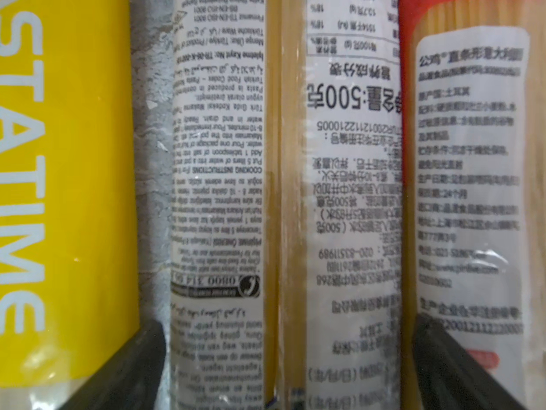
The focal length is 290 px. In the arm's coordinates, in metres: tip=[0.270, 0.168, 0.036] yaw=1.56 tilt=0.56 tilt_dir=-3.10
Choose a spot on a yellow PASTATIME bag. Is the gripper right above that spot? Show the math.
Yellow PASTATIME bag: at (14, 302)
Spot straight below the gripper: (281, 332)
Gap right in the image ~ -0.085 m
Gap up in the image ~ 0.011 m
Image right, in the arm's axes = (cos(yaw), sin(yaw)) = (cos(1.56), sin(1.56)) = (0.011, 1.000)
Image up, in the arm's axes = (-sin(yaw), cos(yaw)) = (-1.000, 0.011)
Move = gap right * image right + gap up * image up = -0.085 * (0.011, 1.000) + 0.011 * (-1.000, 0.011) = (-0.012, -0.085) m
Goal = tip + move = (0.270, 0.168) + (-0.012, -0.085) = (0.258, 0.083) m
Length of the move = sqrt((-0.012)**2 + (-0.085)**2) = 0.086 m
Lined up (within 0.02 m)? 0.086 >= 0.02, so no
